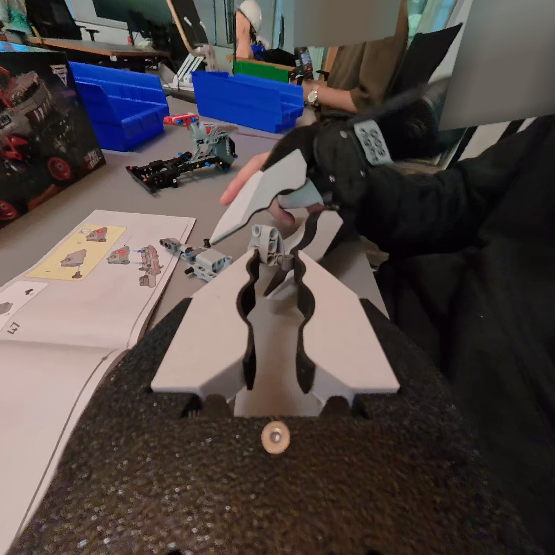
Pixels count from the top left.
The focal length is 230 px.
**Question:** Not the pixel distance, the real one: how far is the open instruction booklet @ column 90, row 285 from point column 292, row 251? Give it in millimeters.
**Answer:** 187

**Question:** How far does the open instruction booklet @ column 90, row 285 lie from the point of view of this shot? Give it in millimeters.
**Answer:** 213

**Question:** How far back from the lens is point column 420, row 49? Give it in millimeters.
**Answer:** 927

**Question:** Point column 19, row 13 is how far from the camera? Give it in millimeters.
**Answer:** 2922

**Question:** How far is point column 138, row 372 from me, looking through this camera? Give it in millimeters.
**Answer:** 67

